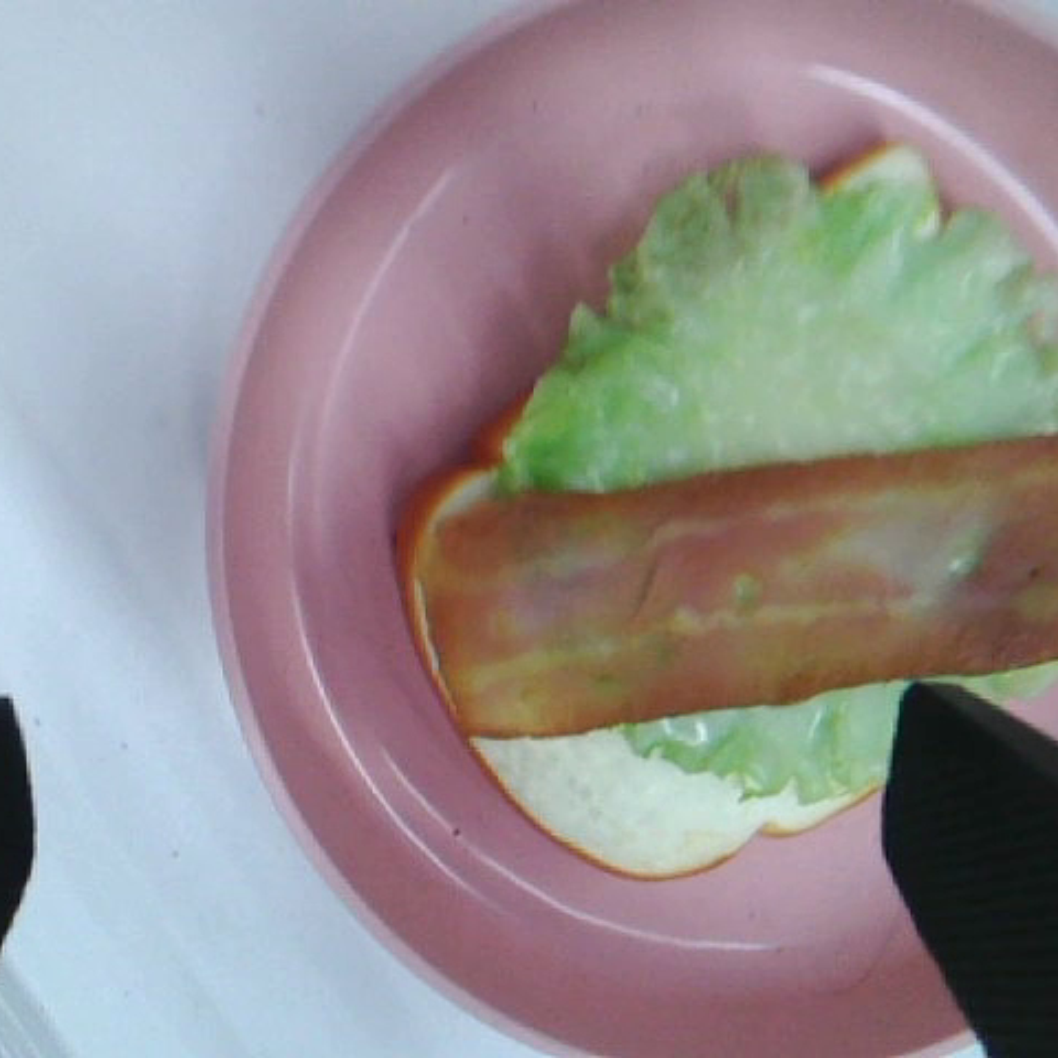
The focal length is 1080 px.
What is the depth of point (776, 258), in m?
0.203
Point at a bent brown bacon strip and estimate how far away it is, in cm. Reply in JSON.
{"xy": [763, 585], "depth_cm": 19.7}
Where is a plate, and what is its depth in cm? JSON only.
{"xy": [426, 281], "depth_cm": 21.9}
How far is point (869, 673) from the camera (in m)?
0.203
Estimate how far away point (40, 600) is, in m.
0.227
